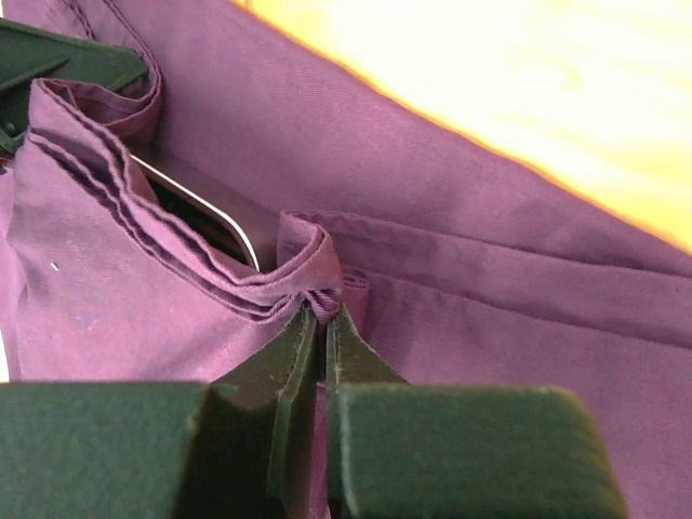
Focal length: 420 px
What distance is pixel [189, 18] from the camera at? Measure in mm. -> Approx. 212 mm
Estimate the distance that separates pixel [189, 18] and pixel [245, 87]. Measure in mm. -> Approx. 54 mm
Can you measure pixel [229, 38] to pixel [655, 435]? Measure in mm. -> Approx. 229 mm
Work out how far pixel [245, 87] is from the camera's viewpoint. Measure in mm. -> Approx. 197 mm
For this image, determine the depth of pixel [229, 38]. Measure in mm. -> Approx. 199 mm
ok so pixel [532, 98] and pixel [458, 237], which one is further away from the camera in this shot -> Pixel [458, 237]
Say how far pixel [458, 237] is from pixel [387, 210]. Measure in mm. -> Approx. 31 mm
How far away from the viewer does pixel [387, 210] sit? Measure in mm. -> Approx. 172 mm
